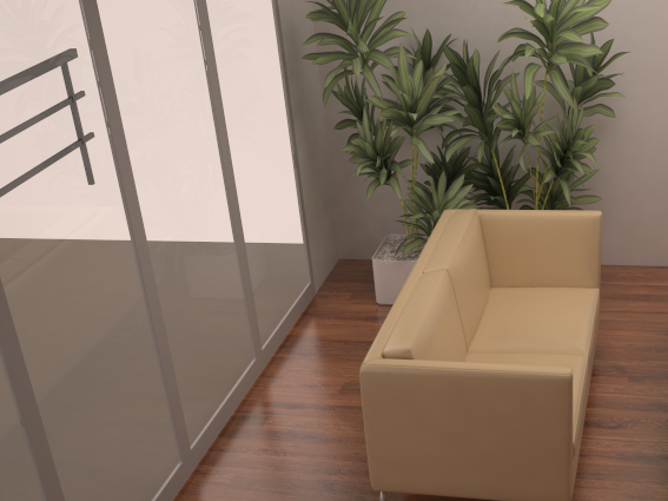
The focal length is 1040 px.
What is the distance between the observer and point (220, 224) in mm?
5374

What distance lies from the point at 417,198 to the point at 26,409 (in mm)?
3130

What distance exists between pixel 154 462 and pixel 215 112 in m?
1.76

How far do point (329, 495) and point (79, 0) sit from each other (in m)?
2.36

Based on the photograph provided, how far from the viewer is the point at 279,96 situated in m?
6.17

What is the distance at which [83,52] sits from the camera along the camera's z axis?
13.6 feet

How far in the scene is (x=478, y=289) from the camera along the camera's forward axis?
17.4 feet

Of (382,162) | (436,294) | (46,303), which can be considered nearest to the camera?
(46,303)

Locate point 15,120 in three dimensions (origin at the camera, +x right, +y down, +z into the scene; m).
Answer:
(-1.09, -0.44, 3.72)

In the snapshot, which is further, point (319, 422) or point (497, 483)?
point (319, 422)

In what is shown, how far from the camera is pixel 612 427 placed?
5025 millimetres

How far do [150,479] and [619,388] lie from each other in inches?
96.5

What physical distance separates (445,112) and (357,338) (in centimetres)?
141

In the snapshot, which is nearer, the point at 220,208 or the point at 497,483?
the point at 497,483

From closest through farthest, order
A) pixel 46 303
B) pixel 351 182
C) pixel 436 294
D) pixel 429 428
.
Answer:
pixel 46 303 < pixel 429 428 < pixel 436 294 < pixel 351 182

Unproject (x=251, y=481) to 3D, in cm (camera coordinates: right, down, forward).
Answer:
(-40, 111, 494)

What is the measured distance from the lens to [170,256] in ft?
15.9

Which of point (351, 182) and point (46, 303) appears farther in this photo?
point (351, 182)

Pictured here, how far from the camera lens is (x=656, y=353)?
5.65 m

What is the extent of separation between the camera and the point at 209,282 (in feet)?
17.2

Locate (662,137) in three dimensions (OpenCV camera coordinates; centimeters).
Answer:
(200, -68, 637)

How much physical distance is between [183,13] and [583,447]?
2.77 m

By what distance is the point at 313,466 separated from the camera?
16.4 feet
